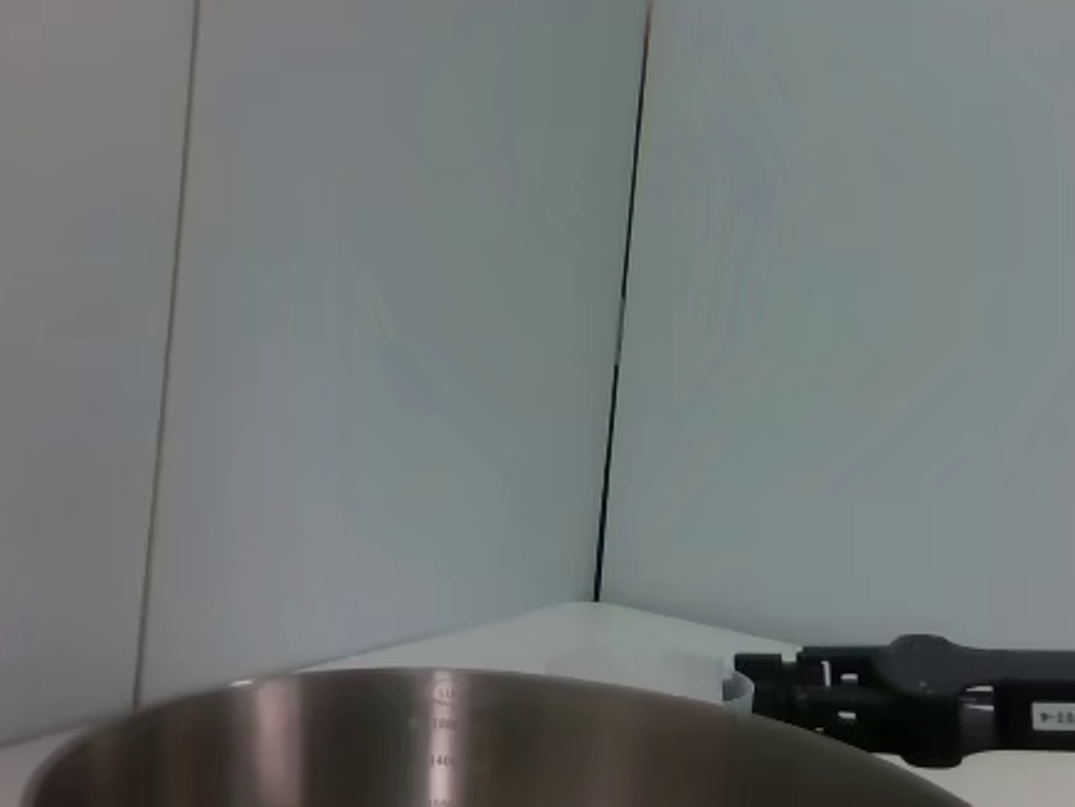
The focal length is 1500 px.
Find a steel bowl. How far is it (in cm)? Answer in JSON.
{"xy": [321, 781], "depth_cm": 41.1}
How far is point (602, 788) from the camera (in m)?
0.426
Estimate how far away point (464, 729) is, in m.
0.432
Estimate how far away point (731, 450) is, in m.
0.956
